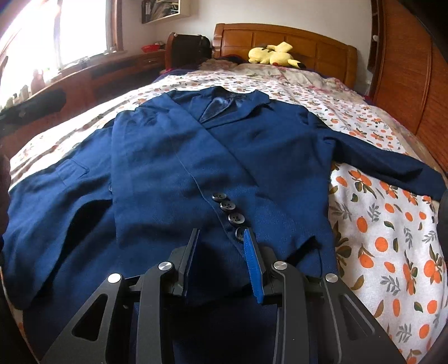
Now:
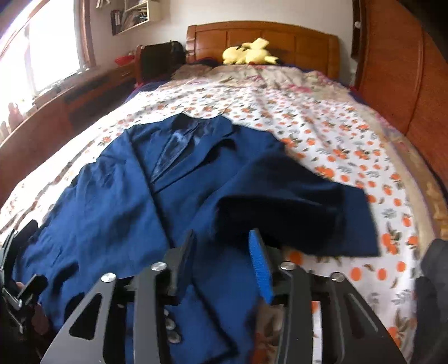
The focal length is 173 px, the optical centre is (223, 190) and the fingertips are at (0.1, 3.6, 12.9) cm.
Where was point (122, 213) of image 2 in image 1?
[172, 135]
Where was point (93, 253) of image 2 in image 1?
[133, 162]
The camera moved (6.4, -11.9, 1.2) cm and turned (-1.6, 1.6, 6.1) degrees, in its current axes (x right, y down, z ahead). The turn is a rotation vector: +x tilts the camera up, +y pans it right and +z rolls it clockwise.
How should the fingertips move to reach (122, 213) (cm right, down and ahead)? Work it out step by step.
Same point in image 1: (172, 135)
Lens distortion: too large to triangulate
Depth by eye ≈ 23.6 cm
Right of the camera ≈ -15.9 cm
Down from the camera ≈ 3.6 cm
Offset = (right, down, depth) - fingertips = (-15.9, 3.6, 23.6) - (0.1, 3.6, 12.9) = (-16.0, 0.0, 10.7) cm
Between the fingers? no
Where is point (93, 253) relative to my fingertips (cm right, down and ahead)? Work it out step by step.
Same point in image 1: (133, 162)
Lens distortion: too large to triangulate
Depth by eye ≈ 18.4 cm
Right of the camera ≈ -18.9 cm
Down from the camera ≈ 9.1 cm
Offset = (right, down, depth) - fingertips = (-18.9, 9.1, 18.4) - (0.1, 3.6, 12.9) = (-19.0, 5.5, 5.5) cm
Between the fingers? no
